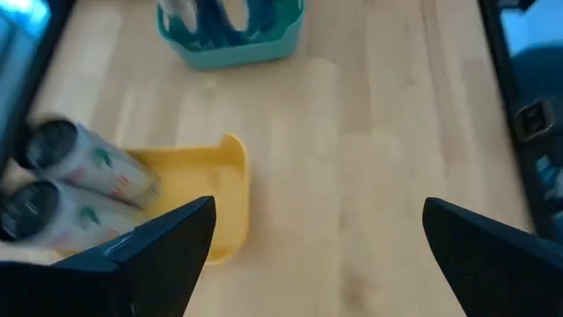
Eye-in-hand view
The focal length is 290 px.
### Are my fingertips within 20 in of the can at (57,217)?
Yep

